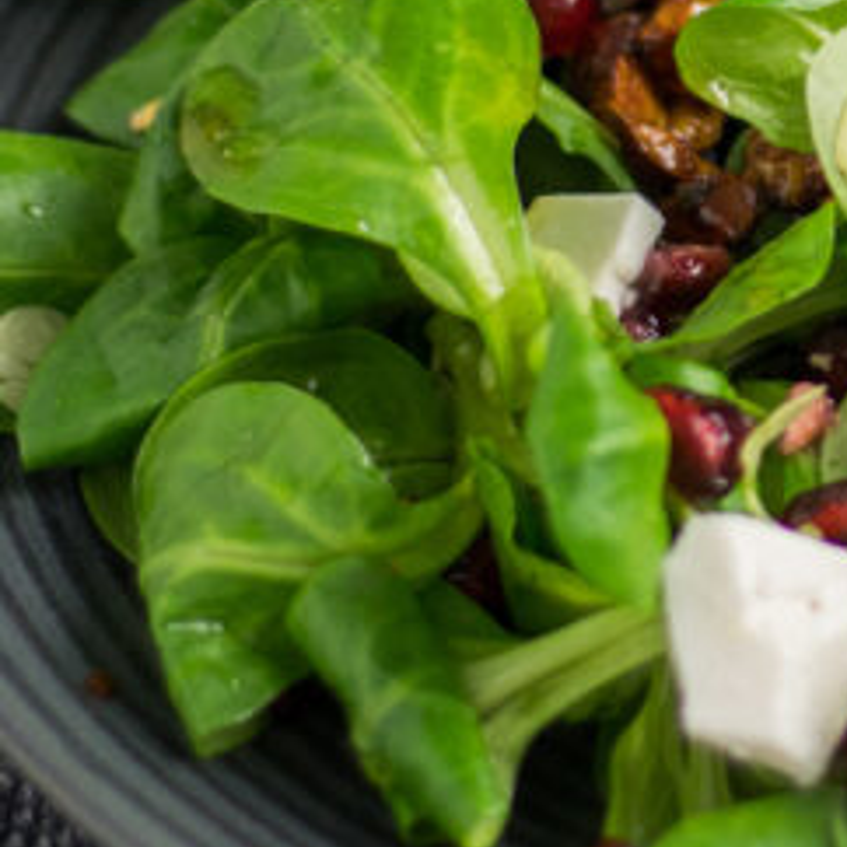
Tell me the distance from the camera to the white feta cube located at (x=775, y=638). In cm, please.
50.2 cm
